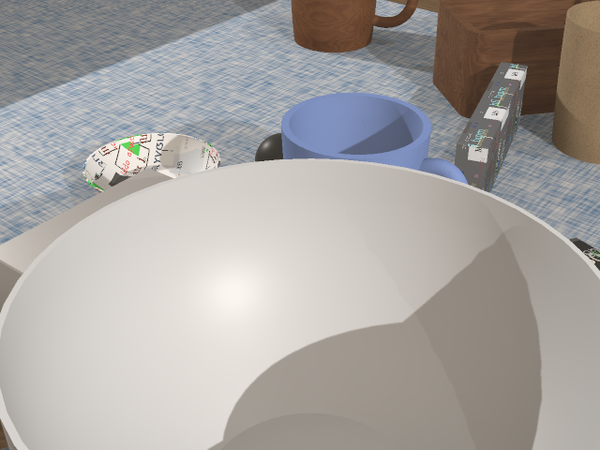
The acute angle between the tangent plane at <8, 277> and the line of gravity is 0°.
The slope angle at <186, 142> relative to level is 52°.
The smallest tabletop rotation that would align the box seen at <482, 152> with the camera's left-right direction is 68°.
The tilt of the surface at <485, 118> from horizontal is 0°.
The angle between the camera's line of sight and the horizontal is 32°.
